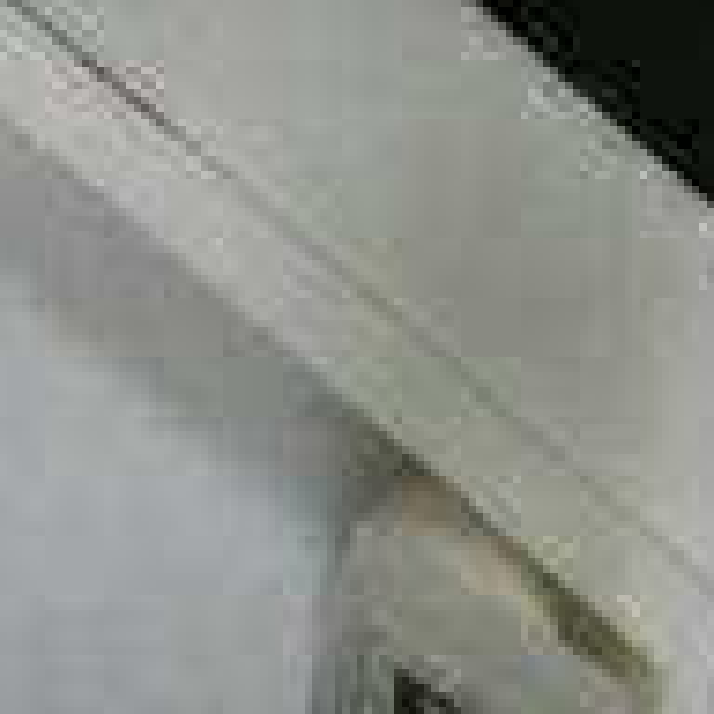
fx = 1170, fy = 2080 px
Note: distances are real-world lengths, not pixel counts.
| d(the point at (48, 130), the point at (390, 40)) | 0.037 m. |
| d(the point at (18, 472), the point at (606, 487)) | 0.078 m. |
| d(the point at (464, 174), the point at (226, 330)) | 0.041 m. |
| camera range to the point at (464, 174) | 0.127 m. |
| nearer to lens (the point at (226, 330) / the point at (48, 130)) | The point at (48, 130). |
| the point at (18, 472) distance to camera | 0.158 m. |
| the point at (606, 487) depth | 0.129 m. |
